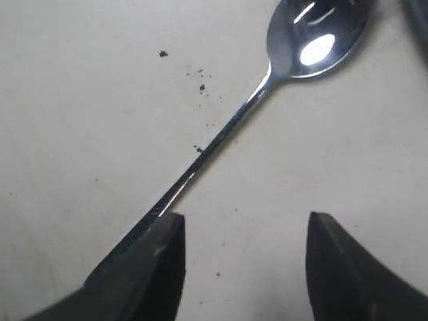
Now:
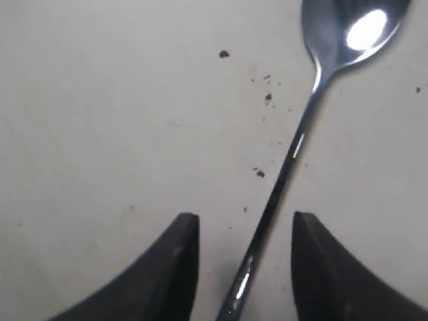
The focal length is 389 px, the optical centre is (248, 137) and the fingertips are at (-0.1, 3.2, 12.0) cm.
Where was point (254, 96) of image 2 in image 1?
[188, 86]
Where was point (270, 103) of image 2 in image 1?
[204, 92]
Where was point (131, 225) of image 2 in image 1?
[97, 194]
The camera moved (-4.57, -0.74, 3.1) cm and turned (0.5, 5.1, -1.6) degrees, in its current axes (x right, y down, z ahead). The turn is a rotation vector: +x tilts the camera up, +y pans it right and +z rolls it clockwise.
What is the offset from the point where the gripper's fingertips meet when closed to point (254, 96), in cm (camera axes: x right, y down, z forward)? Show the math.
Match in image 1: (188, 86)
Lens distortion: small
Corrected for the turn = (188, 86) rotated by (-0.5, -5.1, 1.6) degrees = (153, 86)
Disparity in x = 153 - 254 = -101 px
Pixels from centre = 153 - 248 = -95 px
Depth = (focal length * move right - pixels from centre * move ahead) / disparity = (389 * (-4.57) - (-95) * 3.1) / (-101) = (-1777.73 - (-294.5)) / (-101) = -1483.23 / (-101) = 14.7 cm
Right of the camera = (x - centre x) * depth / focal length = (254 - 248) * 14.7 / 389 = 0.2 cm
Down from the camera = (y - centre y) * depth / focal length = (96 - 137) * 14.7 / 389 = -1.5 cm
From the fingertips = (right, down, depth) - fingertips = (0.2, -1.5, 14.7) - (-0.1, 3.2, 12.0) = (0.3, -4.7, 2.7) cm
Between the fingers? no
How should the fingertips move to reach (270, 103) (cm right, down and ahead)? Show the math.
Match in image 1: (204, 92)
Lens distortion: small
Corrected for the turn = (204, 92) rotated by (-0.5, -5.1, 1.6) degrees = (170, 93)
Disparity in x = 170 - 270 = -100 px
Pixels from centre = 170 - 248 = -78 px
Depth = (focal length * move right - pixels from centre * move ahead) / disparity = (389 * (-4.57) - (-78) * 3.1) / (-100) = (-1777.73 - (-241.8)) / (-100) = -1535.93 / (-100) = 15.4 cm
Right of the camera = (x - centre x) * depth / focal length = (270 - 248) * 15.4 / 389 = 0.9 cm
Down from the camera = (y - centre y) * depth / focal length = (103 - 137) * 15.4 / 389 = -1.3 cm
From the fingertips = (right, down, depth) - fingertips = (0.9, -1.3, 15.4) - (-0.1, 3.2, 12.0) = (1.0, -4.5, 3.4) cm
Between the fingers? no
